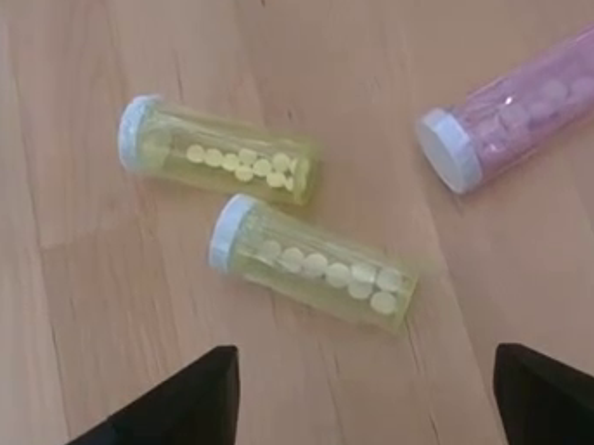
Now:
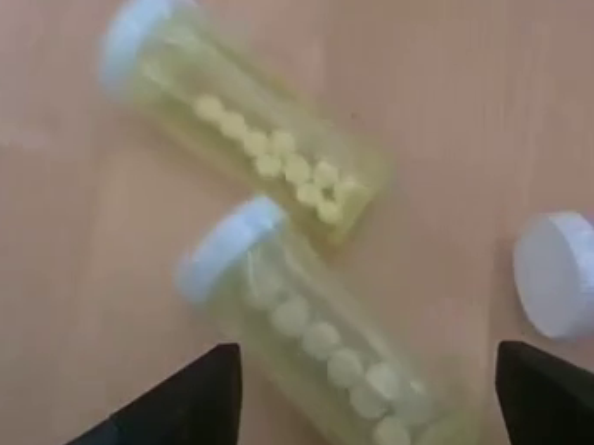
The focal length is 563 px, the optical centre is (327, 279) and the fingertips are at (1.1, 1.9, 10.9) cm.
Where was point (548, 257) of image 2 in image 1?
[435, 146]
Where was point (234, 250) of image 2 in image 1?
[232, 233]
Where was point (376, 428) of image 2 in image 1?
[370, 302]
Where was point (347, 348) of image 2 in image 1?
[335, 263]
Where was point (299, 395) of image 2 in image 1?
[314, 302]
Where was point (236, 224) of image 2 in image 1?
[231, 216]
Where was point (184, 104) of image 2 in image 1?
[181, 158]
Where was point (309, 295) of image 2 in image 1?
[296, 240]
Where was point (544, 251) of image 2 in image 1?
[432, 143]
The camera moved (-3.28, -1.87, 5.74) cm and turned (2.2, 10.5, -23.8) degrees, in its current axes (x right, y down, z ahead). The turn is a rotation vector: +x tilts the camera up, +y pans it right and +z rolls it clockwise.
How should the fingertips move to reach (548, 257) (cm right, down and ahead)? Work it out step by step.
Same point in image 1: (435, 146)
Lens distortion: small
Without the rotation = (435, 146) rotated by (-2.2, -10.5, 23.8) degrees = (371, 203)
Disparity in x = 371 - 548 = -177 px
Pixels from centre = 371 - 327 = 44 px
Depth = (focal length * move right - pixels from centre * move ahead) / disparity = (563 * (-3.28) - 44 * 5.74) / (-177) = (-1846.64 - 252.56) / (-177) = -2099.2 / (-177) = 11.9 cm
Right of the camera = (x - centre x) * depth / focal length = (548 - 327) * 11.9 / 563 = 4.7 cm
Down from the camera = (y - centre y) * depth / focal length = (257 - 279) * 11.9 / 563 = -0.5 cm
Offset = (right, down, depth) - fingertips = (4.7, -0.5, 11.9) - (1.1, 1.9, 10.9) = (3.6, -2.4, 1.0) cm
Would the fingertips close on that exact spot? no
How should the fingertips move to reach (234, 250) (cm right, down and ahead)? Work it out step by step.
Same point in image 1: (232, 233)
Lens distortion: small
Without the rotation = (232, 233) rotated by (-2.2, -10.5, 23.8) degrees = (149, 195)
Disparity in x = 149 - 234 = -85 px
Pixels from centre = 149 - 327 = -178 px
Depth = (focal length * move right - pixels from centre * move ahead) / disparity = (563 * (-3.28) - (-178) * 5.74) / (-85) = (-1846.64 - (-1021.72)) / (-85) = -824.92 / (-85) = 9.7 cm
Right of the camera = (x - centre x) * depth / focal length = (234 - 327) * 9.7 / 563 = -1.6 cm
Down from the camera = (y - centre y) * depth / focal length = (250 - 279) * 9.7 / 563 = -0.5 cm
Offset = (right, down, depth) - fingertips = (-1.6, -0.5, 9.7) - (1.1, 1.9, 10.9) = (-2.7, -2.4, -1.2) cm
Would the fingertips close on that exact spot? no
